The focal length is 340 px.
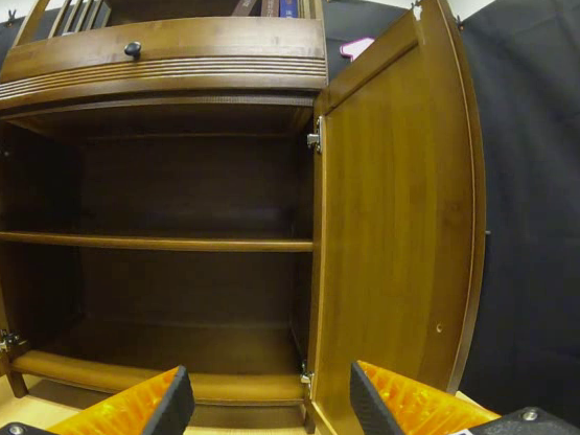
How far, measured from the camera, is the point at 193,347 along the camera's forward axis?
2.105 ft

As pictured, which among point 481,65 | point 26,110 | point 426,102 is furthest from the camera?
point 481,65

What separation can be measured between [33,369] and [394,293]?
0.624m

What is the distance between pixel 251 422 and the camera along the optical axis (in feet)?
1.649

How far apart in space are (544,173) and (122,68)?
1.087 meters

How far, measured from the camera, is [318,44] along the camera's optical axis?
0.461 m

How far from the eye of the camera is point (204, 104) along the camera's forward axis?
1.503 ft

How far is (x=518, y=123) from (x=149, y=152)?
43.86 inches

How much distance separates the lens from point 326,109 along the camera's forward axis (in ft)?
1.376

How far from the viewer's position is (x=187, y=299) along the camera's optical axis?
793 millimetres

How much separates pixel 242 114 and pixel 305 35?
18.5 cm

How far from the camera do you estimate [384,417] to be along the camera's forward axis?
3.85 inches

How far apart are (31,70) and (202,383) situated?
676 millimetres

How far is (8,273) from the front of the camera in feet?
1.500

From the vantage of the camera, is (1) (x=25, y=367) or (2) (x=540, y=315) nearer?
(1) (x=25, y=367)

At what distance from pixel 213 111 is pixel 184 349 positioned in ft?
1.752

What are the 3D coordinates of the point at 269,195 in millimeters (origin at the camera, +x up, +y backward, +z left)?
(61, -807, 50)

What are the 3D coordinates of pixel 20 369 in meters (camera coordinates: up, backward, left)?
(-0.332, -0.412, 0.497)

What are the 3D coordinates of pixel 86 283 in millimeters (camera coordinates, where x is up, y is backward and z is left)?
(-206, -762, 541)

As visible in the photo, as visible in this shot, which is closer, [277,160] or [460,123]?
[460,123]

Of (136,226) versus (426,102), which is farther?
(136,226)

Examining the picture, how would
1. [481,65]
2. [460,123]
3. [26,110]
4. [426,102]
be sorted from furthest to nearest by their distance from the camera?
[481,65], [26,110], [426,102], [460,123]

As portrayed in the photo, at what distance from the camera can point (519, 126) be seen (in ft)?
2.828
